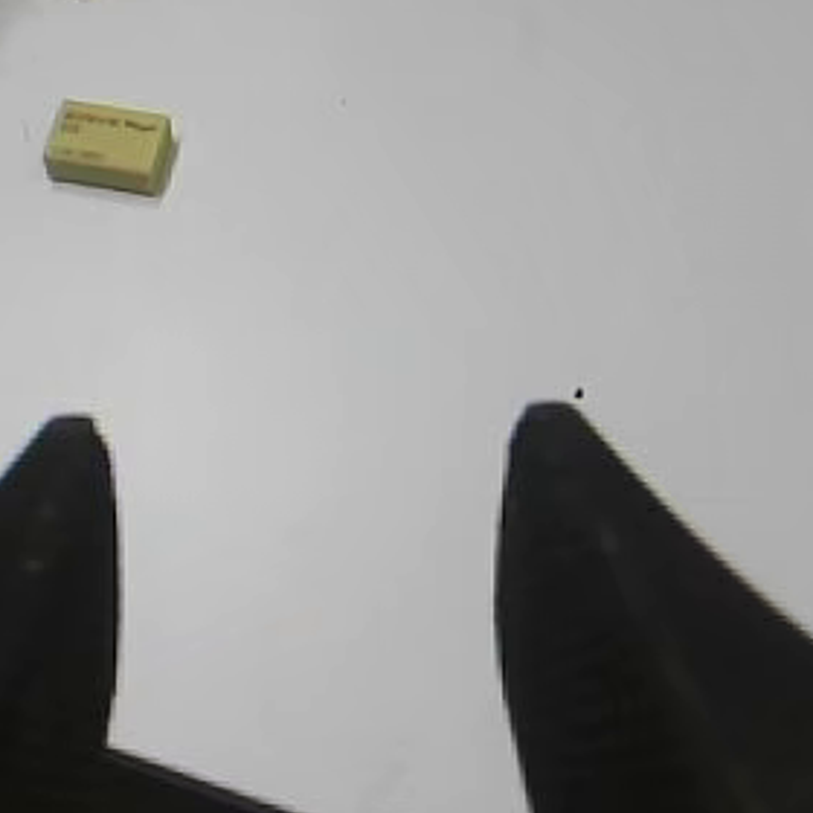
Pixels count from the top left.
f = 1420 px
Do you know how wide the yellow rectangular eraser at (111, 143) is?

2.3cm

